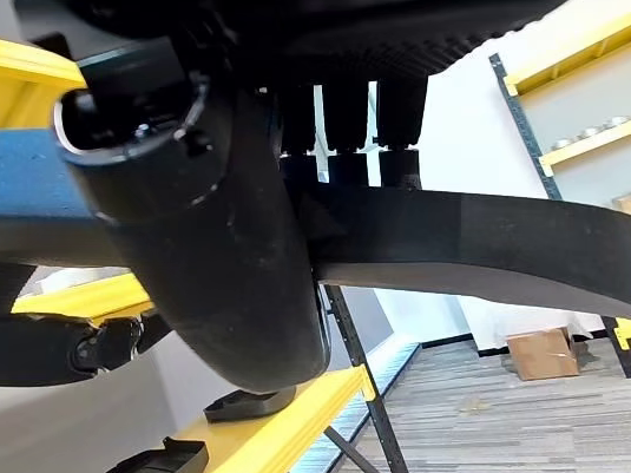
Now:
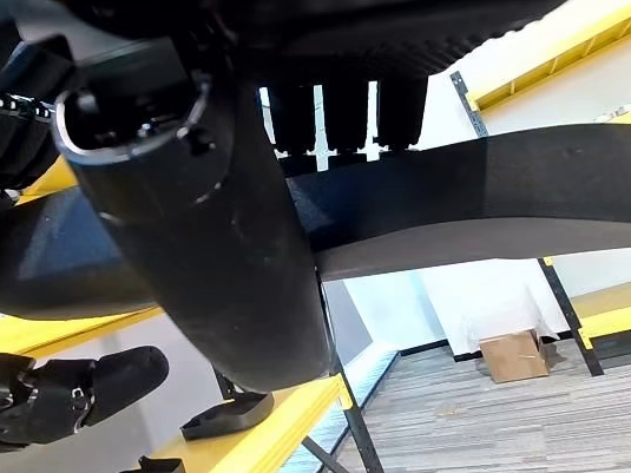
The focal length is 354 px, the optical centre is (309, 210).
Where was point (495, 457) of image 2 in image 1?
[521, 455]
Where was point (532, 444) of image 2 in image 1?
[560, 444]
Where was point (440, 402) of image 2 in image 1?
[463, 397]
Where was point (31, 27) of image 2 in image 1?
on the gripper
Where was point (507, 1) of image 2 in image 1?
on the gripper
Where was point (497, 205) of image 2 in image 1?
moved
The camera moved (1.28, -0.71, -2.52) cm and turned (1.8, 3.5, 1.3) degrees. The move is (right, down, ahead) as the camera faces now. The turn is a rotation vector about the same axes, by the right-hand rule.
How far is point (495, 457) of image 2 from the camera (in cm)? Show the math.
Match in image 1: (521, 455)
Lens distortion: small
Without the rotation = (521, 455) rotated by (-1.8, -3.5, -1.3) degrees = (502, 458)
Shift in x = 502 - 495 = 7 px, too small to triangulate
Depth ~ 138.4 cm
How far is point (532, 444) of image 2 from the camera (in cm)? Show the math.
Match in image 1: (560, 444)
Lens distortion: small
Without the rotation = (560, 444) rotated by (-1.8, -3.5, -1.3) degrees = (539, 445)
Shift in x = 539 - 532 = 7 px, too small to triangulate
Depth ~ 136.7 cm
